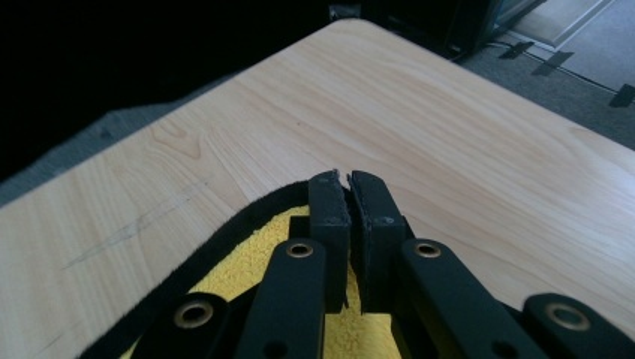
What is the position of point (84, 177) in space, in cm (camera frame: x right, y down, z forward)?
(-15.5, -0.1, 21.6)

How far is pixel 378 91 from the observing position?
0.243 m

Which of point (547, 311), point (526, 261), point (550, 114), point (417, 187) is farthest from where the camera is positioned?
point (550, 114)

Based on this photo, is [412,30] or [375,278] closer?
[375,278]

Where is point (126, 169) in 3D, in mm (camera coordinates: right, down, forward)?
(-127, -6, 217)

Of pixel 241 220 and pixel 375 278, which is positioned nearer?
pixel 375 278

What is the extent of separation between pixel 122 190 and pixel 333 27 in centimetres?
22.2

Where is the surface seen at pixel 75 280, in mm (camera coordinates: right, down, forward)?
(-130, 55, 174)

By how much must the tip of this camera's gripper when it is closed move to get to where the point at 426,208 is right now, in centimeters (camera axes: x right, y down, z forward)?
(5.3, 1.0, 7.1)

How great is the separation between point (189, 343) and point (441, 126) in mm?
206

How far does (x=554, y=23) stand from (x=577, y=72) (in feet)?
1.073

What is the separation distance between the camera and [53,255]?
0.184 meters

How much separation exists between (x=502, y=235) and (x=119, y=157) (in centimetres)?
24.4

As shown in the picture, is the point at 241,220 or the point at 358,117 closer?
the point at 241,220

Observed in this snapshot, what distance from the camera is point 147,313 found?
0.161m

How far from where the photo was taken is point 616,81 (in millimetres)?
1141

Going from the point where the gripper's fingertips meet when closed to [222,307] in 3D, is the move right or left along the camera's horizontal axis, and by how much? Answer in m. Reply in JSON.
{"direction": "left", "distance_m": 0.026}

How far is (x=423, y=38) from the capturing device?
45.99 inches

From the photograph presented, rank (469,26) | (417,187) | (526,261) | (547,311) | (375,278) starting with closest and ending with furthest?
(547,311) → (375,278) → (526,261) → (417,187) → (469,26)

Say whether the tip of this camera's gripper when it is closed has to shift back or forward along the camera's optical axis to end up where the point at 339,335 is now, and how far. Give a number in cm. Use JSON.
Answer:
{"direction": "forward", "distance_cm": 3.6}

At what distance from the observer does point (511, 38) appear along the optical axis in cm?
132.7

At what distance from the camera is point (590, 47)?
125.8 cm

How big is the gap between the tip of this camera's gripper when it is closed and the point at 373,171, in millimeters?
93

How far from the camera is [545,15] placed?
139.3 cm

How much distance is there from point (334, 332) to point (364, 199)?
0.089 metres

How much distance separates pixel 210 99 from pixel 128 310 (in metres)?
0.157

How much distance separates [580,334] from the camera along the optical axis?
0.051 metres
